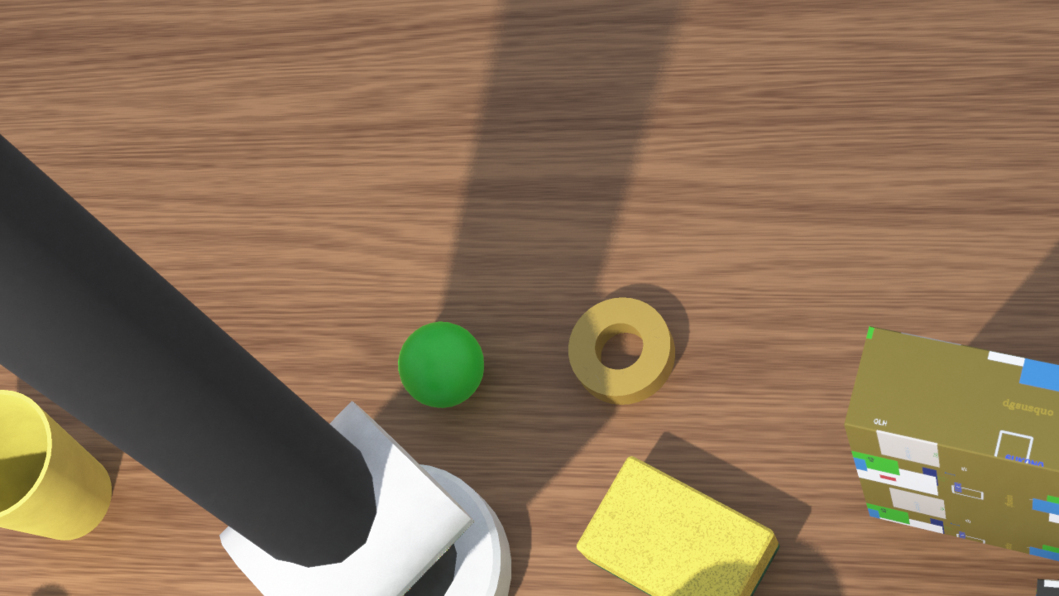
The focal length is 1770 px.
Determine the distance from the cup at (61, 483) to the spot at pixel (500, 580). Report lengths in inches. Digits only.
=> 11.5
How far does the cup at (61, 483) lie from the point of view of this shot? Report lengths in inches. Digits only.
=> 44.9
Check the photo: how much farther is the ball at (441, 364) than the spot at pixel (76, 263)? Report lengths in inches. Digits only.
=> 15.3
Need to know the nearer one: the spot at pixel (62, 175) or the spot at pixel (500, 580).
=> spot at pixel (500, 580)
Checking: how far is the sponge at (675, 538) from my camera right now? Report lengths in inches. Digits only.
=> 42.4
From where the camera is, is the spot at pixel (367, 476) the more distant one compared to the spot at pixel (667, 364)? Reply YES or NO.
=> NO
